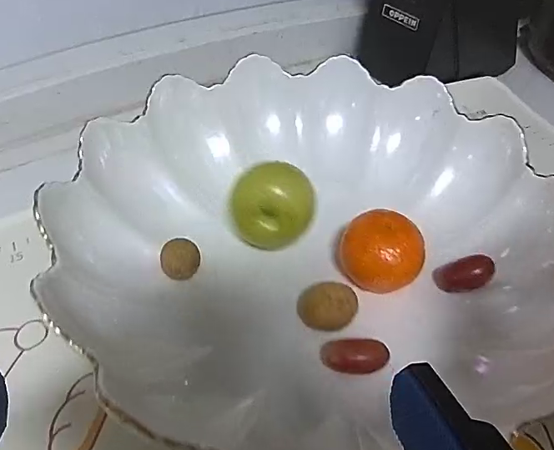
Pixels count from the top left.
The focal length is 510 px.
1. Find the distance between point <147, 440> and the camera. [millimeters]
219 millimeters.
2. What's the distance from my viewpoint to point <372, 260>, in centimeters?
26.1 centimeters.
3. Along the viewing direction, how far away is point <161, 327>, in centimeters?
24.8 centimeters.
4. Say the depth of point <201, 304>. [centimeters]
26.7 centimeters.
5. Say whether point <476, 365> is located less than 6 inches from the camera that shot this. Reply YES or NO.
NO.
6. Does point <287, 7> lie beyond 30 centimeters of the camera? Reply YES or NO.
YES.
